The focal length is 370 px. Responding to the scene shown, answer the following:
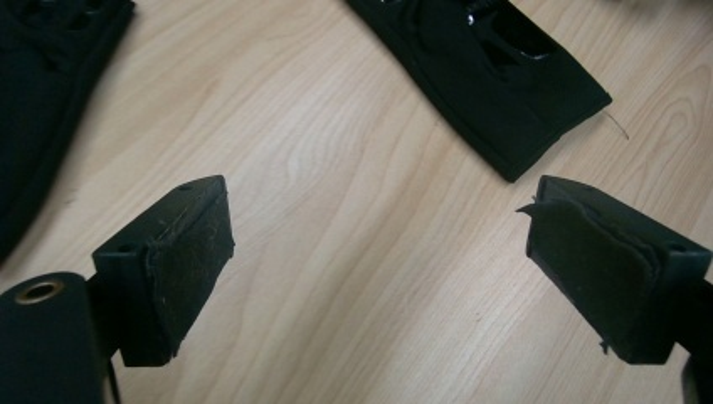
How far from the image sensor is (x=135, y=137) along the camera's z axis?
0.682 feet

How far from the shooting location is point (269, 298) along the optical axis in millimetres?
181

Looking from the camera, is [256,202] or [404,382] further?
[256,202]

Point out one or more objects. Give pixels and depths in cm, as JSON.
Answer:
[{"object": "black sock", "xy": [495, 83], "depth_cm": 21.7}]

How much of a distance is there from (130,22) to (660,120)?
352 millimetres

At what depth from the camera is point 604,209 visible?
0.256 ft

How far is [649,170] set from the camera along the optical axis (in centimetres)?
22.1

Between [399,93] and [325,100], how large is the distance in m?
0.047

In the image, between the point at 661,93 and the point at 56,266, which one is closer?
the point at 56,266

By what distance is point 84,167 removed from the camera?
0.655 feet

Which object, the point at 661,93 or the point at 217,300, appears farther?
the point at 661,93

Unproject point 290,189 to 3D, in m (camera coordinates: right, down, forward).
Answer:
(-0.037, -0.007, 0.202)

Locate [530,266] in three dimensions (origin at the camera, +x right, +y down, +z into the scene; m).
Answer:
(0.093, 0.035, 0.195)

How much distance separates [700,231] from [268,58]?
27.8 centimetres

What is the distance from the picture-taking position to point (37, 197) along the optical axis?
7.24 inches

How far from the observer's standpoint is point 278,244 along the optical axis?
0.191m

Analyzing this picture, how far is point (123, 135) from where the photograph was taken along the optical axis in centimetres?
20.8

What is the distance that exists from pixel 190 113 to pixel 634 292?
8.74 inches
